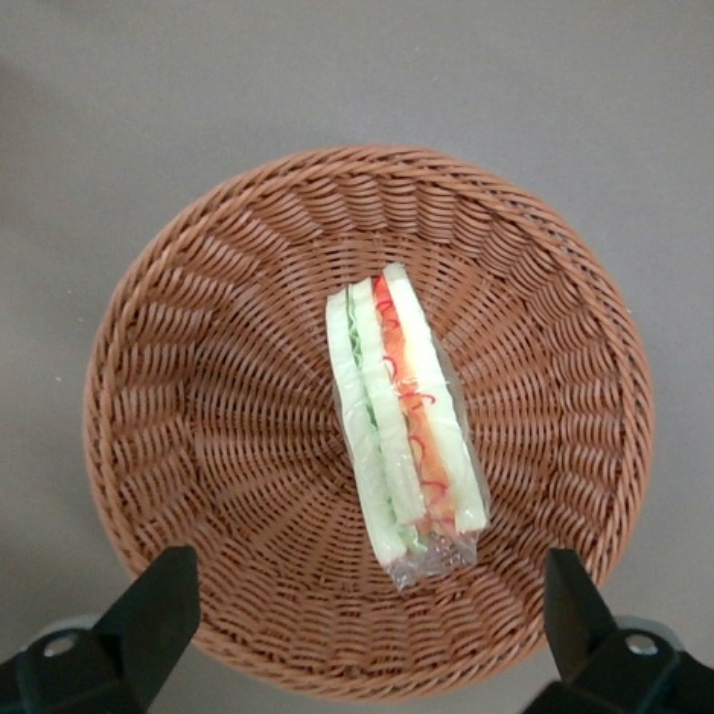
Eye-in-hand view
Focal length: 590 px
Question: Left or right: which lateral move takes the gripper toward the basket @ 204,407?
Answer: left

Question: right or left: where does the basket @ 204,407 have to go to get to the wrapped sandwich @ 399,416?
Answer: right

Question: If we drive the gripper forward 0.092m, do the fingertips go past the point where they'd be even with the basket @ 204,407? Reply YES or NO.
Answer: NO

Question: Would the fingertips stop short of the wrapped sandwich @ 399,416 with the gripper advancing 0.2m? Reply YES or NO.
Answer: NO

